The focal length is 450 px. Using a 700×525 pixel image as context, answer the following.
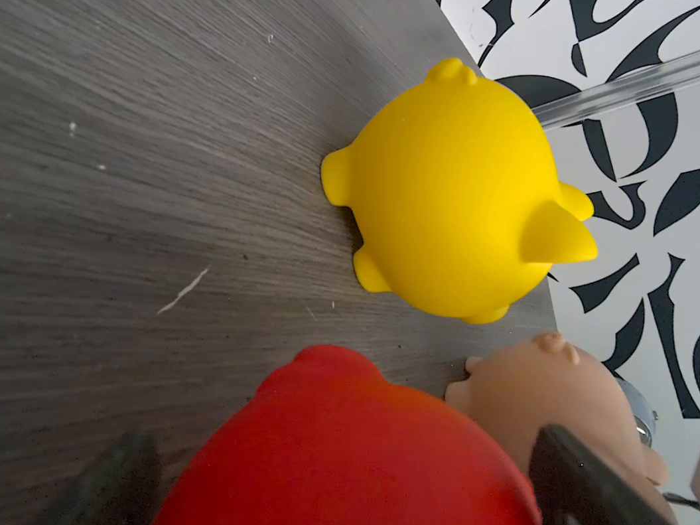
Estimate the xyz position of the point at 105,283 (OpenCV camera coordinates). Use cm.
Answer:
(-6.8, 0.5, 12.3)

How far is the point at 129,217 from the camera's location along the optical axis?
13.1cm

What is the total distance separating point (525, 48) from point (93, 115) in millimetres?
665

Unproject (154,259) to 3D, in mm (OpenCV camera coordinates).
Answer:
(-61, -2, 137)

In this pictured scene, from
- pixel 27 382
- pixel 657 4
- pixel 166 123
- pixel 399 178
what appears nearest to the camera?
pixel 27 382

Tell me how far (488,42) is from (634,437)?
523mm

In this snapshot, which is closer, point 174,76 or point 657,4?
point 174,76

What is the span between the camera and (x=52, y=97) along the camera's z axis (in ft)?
0.38

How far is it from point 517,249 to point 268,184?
0.11m

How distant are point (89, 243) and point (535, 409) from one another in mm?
248

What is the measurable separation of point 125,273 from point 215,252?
35 millimetres

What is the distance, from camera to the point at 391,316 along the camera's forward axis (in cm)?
26.6

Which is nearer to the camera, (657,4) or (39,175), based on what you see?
(39,175)

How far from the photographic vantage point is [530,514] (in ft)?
0.29

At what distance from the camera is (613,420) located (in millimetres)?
268

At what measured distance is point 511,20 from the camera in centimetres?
58.2

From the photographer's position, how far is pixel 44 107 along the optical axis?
0.11 m

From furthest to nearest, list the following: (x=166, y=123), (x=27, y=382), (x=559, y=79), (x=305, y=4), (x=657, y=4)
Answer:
(x=559, y=79) > (x=657, y=4) > (x=305, y=4) > (x=166, y=123) > (x=27, y=382)

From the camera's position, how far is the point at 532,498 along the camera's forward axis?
0.306ft

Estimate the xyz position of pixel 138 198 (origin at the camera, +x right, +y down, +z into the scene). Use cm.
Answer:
(-6.6, -1.9, 13.4)

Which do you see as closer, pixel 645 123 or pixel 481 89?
pixel 481 89

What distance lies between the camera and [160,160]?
0.14m

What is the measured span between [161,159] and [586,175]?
791 mm
